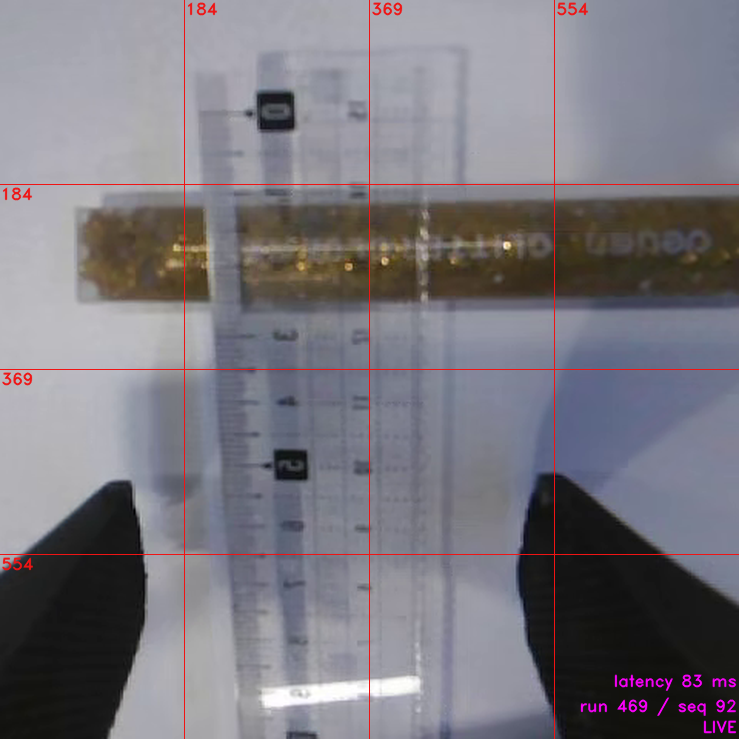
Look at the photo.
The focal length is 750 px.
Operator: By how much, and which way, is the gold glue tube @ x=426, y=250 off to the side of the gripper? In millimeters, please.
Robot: 14 to the right
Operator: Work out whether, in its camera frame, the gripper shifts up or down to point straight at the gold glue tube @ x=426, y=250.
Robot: up
